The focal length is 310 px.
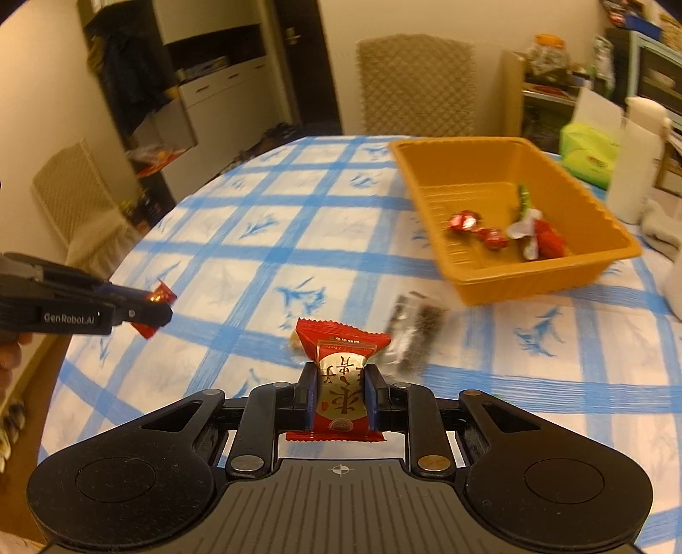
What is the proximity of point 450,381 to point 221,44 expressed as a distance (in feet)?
10.312

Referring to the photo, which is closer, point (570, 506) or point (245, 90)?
point (570, 506)

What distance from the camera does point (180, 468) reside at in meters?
0.051

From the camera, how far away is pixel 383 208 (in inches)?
15.94

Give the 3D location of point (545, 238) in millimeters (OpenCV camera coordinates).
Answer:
(214, -58, 281)

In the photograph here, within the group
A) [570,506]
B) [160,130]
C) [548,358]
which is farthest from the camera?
[160,130]

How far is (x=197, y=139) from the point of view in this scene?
203.2 cm

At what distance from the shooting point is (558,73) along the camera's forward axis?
2.276 ft

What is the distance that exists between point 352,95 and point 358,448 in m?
1.469

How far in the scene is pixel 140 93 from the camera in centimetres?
154.5

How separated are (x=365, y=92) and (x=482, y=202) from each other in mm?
914

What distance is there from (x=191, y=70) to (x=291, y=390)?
9.599ft

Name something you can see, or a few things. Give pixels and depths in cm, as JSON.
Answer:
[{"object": "tray", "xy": [469, 180], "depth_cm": 41.8}, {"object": "table", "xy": [298, 239], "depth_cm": 38.7}, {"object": "dark packet", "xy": [414, 336], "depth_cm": 24.1}]

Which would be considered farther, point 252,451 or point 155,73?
point 155,73

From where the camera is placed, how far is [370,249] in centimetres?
35.2

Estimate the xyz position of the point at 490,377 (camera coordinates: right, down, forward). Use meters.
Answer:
(0.119, 0.066, 0.227)

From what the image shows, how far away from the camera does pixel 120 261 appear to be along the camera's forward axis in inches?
57.47

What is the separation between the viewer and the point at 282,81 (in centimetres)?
266.2
